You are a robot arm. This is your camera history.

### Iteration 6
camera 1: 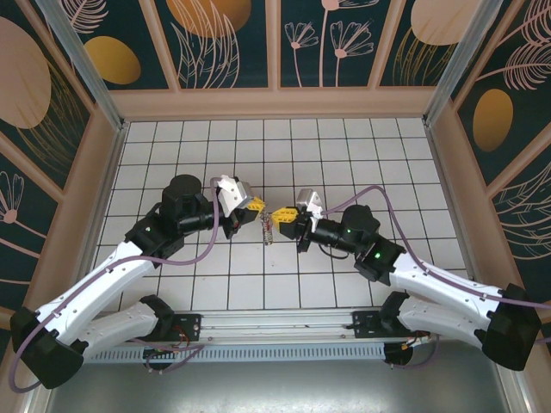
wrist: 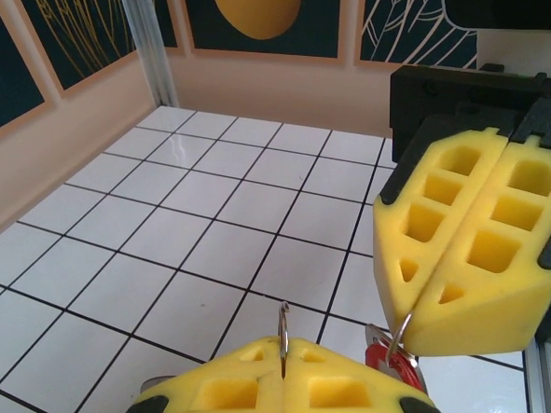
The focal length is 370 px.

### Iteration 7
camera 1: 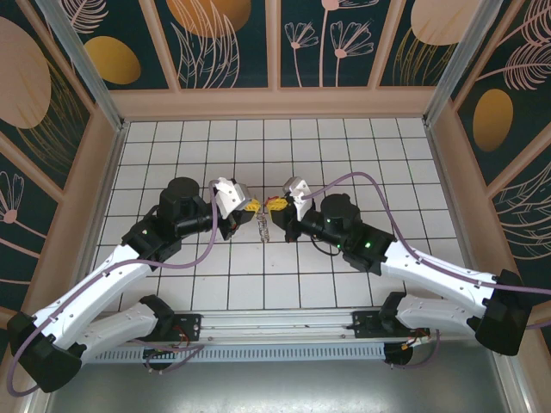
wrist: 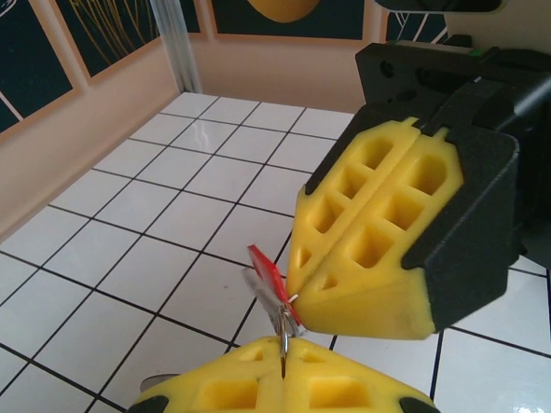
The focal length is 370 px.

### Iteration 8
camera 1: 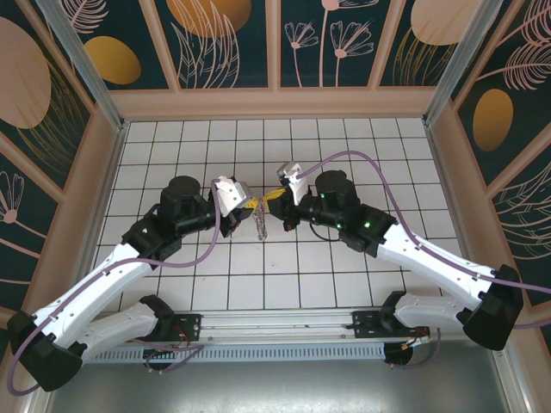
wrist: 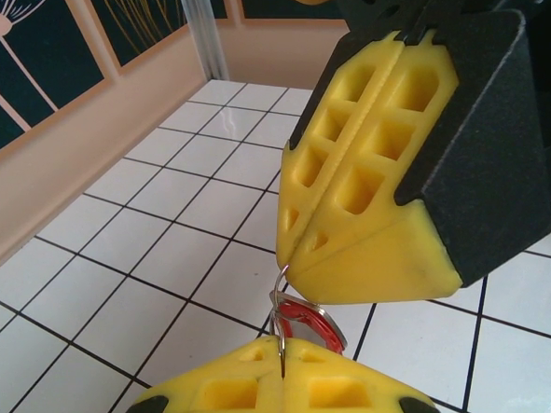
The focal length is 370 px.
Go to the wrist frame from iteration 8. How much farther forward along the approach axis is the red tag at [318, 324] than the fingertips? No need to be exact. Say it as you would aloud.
one centimetre

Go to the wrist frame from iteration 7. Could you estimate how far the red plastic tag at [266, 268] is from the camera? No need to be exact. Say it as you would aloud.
thirteen centimetres

